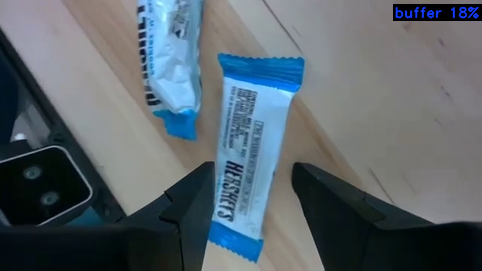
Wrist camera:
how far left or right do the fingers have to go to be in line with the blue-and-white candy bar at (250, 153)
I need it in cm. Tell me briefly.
Roughly 0.6cm to the left.
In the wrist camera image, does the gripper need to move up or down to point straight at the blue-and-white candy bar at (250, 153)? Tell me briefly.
Looks like up.
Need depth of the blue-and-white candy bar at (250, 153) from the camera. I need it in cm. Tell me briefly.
The depth is 10.2cm.
